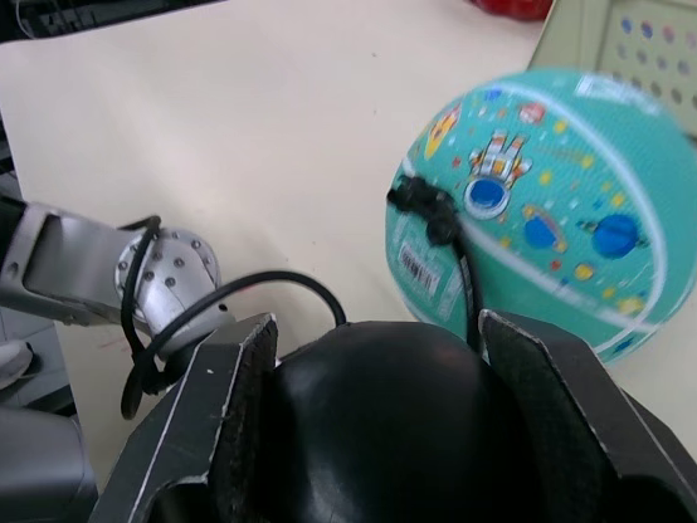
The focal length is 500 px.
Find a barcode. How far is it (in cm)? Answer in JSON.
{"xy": [410, 260], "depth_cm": 27.7}
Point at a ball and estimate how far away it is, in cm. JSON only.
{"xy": [573, 176], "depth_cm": 22.3}
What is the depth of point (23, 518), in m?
0.440
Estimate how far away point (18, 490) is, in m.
0.421
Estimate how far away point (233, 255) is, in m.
0.388
